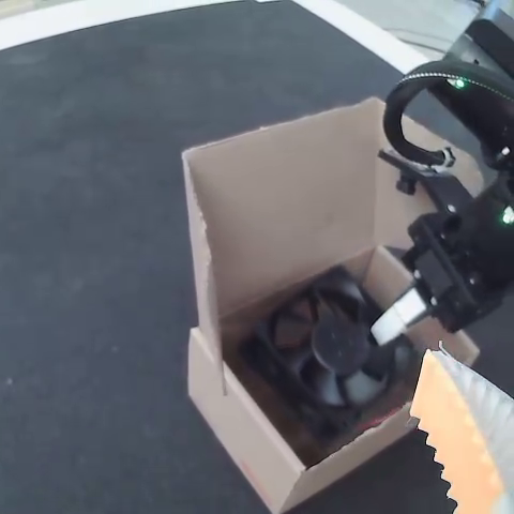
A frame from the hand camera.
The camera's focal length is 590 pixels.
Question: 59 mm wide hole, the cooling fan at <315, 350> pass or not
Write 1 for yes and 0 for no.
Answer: 0

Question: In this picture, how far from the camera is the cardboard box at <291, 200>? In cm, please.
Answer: 38.8

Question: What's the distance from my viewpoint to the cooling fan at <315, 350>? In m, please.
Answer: 0.377

